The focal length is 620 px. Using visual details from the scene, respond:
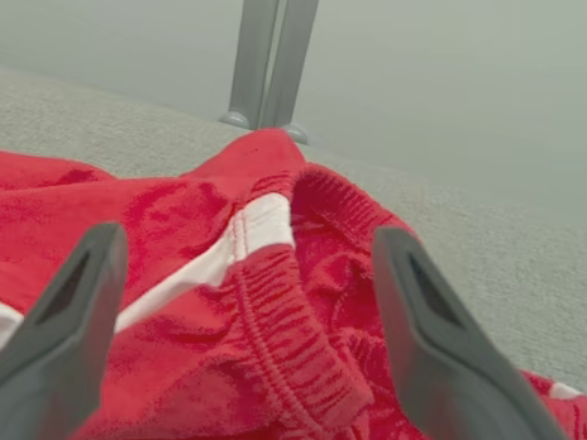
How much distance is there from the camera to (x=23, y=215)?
206 mm

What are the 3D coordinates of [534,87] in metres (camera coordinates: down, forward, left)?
(-0.134, 0.654, -0.242)

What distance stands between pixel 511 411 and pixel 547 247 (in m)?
0.320

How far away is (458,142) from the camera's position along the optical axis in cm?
69.9

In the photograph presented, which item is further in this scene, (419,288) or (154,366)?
(154,366)

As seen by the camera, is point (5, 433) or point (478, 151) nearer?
point (5, 433)

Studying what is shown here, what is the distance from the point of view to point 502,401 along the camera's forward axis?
2.98 inches

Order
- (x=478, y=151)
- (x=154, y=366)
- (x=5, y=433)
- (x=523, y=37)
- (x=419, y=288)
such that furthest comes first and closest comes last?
(x=478, y=151) → (x=523, y=37) → (x=154, y=366) → (x=419, y=288) → (x=5, y=433)

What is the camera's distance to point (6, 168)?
21.9 cm

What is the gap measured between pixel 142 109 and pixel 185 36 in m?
0.299

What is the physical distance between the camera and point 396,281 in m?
0.095

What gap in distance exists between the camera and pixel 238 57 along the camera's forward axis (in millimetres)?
688

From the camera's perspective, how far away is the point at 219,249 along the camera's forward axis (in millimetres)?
183

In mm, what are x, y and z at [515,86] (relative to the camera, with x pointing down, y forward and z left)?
(-136, 655, -224)

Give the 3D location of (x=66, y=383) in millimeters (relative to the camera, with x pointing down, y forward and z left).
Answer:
(22, 80, 30)

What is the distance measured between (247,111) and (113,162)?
0.398 meters

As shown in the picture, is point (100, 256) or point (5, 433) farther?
point (100, 256)

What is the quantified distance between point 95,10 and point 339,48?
11.00 inches

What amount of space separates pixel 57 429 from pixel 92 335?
0.014 metres

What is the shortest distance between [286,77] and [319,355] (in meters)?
0.573

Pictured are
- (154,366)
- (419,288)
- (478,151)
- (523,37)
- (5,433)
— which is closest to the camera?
(5,433)

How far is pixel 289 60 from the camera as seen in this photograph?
683 mm

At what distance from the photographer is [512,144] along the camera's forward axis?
2.262 ft
